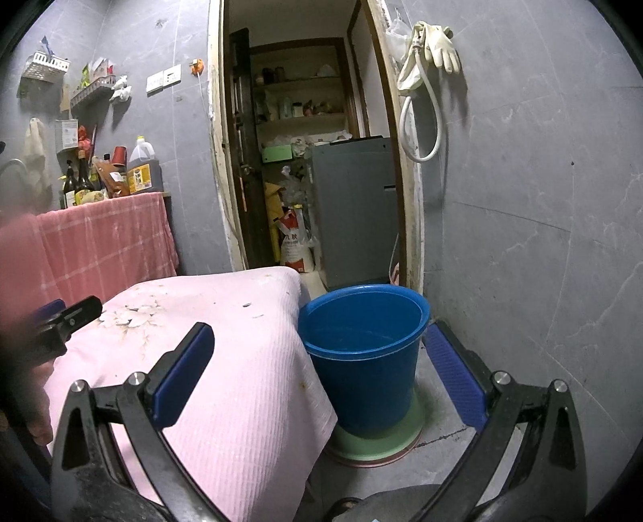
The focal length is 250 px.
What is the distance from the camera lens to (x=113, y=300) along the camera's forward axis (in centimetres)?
43.5

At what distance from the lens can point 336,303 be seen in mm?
582

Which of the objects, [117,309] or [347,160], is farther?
[347,160]

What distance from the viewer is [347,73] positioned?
5.703 feet

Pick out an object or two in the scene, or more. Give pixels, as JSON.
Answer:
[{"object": "glove", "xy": [442, 43]}]

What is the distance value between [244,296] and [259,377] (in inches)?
7.50

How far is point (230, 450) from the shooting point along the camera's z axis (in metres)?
0.152

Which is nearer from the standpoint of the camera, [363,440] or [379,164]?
[363,440]

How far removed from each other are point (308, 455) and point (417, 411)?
39.0cm

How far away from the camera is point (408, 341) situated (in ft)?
1.157

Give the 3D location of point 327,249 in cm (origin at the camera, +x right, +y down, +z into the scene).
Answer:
(5.7, -3.0, 131.3)

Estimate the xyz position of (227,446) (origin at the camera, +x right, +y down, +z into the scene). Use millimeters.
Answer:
(-77, 165, 154)

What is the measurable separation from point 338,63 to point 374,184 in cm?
149.2

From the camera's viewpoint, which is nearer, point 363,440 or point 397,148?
point 363,440

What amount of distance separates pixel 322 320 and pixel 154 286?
1.357 feet

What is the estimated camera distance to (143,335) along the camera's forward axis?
28.5 centimetres

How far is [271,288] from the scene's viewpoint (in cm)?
42.2

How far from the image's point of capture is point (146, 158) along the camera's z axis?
72.2cm
